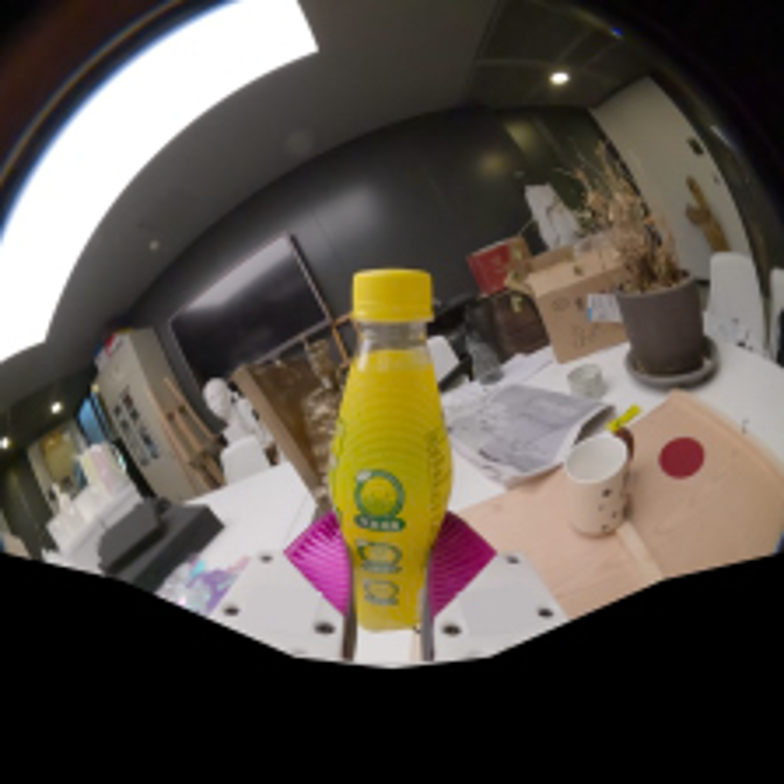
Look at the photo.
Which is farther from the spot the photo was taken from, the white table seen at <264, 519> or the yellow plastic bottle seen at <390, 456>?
white table
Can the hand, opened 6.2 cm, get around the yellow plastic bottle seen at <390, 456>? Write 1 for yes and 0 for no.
1
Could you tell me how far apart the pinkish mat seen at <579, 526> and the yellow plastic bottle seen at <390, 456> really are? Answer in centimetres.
34.2
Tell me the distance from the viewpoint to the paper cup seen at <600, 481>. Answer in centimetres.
25.7
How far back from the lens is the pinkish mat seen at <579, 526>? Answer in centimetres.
30.0
